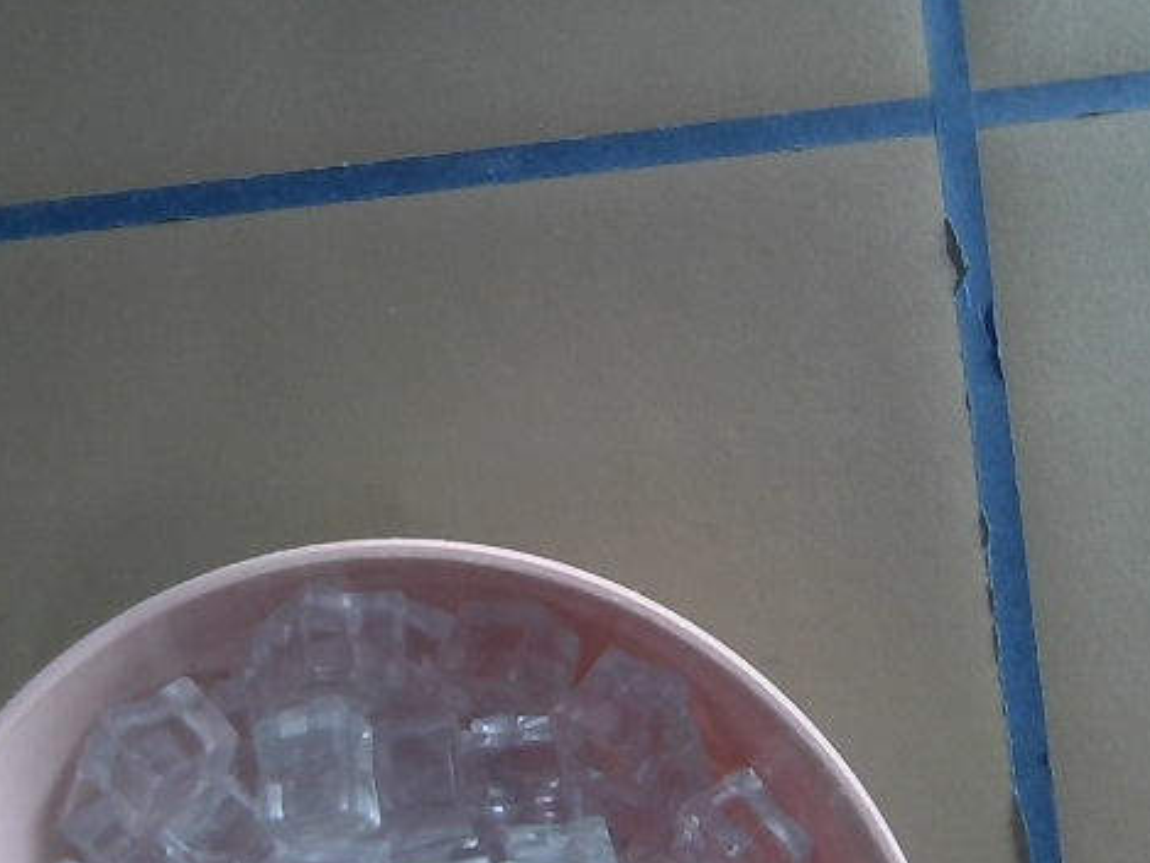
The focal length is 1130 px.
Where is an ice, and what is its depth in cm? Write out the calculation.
Location: (315, 746)
Edges: (313, 700), (319, 829)
Apparent size = √((319 - 313)² + (829 - 700)²) = 129 px
Real size ≈ 2.8 cm
Distance from the camera = focal length · real size / apparent size = 1130 · 2.8 / 129 = 24.5 cm
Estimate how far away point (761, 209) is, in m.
0.31
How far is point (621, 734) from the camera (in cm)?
25.0
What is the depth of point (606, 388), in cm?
30.7
